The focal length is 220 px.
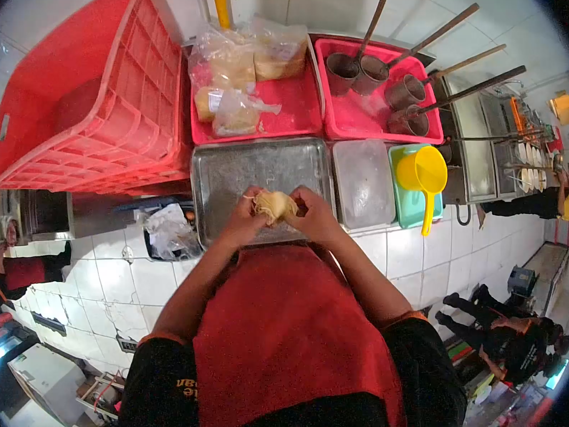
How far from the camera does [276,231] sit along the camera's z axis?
2.021 ft

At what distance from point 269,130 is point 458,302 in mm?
2668

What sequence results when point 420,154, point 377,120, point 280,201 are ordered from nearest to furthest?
1. point 280,201
2. point 420,154
3. point 377,120

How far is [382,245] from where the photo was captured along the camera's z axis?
154.9 centimetres

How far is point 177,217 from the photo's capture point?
97.2cm

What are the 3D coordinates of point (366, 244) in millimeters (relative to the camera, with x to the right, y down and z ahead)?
(591, 220, 1512)

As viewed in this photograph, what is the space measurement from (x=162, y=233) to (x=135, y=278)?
2.649 feet

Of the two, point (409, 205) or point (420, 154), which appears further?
point (409, 205)

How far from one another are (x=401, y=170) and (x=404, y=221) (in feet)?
0.526

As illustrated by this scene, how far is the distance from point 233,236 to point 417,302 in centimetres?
201.2

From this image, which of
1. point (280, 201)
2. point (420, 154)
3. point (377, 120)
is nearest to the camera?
point (280, 201)

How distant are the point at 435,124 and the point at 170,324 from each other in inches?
33.65

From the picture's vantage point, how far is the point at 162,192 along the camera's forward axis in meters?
1.101

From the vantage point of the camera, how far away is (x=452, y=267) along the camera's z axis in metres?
1.687

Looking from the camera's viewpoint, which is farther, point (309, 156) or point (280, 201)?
point (309, 156)

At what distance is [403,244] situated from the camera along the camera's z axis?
1.574 m

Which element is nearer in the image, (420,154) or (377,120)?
(420,154)

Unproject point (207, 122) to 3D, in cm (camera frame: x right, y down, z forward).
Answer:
(-20.8, -25.0, 54.5)

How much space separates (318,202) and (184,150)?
43.0 cm

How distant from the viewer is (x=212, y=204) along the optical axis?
1.953ft

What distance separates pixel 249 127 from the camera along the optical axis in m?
0.548

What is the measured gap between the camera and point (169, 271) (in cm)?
142.7

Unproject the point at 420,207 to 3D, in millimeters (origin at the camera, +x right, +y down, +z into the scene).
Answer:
(478, -21, 670)
